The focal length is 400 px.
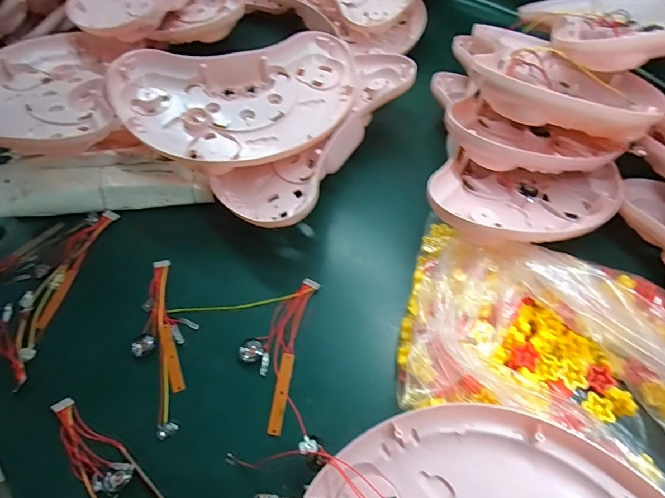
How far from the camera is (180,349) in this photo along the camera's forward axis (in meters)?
0.455

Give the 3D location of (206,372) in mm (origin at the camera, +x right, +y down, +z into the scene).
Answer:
(-139, 136, 443)

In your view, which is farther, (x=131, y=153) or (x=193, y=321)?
(x=131, y=153)

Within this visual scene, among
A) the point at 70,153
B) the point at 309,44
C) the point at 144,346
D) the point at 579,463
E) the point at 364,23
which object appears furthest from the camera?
the point at 364,23

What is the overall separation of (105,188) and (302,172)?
0.281m

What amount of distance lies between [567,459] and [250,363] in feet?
1.004

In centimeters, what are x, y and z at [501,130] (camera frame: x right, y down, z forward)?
(20.9, -14.6, 49.8)

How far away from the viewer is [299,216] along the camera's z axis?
0.466 meters

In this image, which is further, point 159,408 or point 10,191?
point 10,191

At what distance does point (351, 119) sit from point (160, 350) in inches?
14.61

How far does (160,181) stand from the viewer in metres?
0.577

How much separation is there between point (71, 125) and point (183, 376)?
1.266ft

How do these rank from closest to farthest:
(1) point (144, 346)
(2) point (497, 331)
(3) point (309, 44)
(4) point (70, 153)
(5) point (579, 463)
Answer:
(5) point (579, 463) < (2) point (497, 331) < (1) point (144, 346) < (4) point (70, 153) < (3) point (309, 44)

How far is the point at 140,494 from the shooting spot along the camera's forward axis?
380 millimetres

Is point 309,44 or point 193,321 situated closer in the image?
point 193,321

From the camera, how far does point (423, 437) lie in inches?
13.59

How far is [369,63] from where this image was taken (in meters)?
0.617

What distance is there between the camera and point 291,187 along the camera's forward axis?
53.0 cm

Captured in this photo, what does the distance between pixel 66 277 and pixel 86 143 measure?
17.8 centimetres

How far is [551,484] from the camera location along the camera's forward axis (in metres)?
0.325

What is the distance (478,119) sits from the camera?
498mm

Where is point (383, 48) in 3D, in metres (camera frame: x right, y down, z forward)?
(0.089, -0.352, 0.705)

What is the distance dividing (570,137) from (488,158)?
0.160 meters
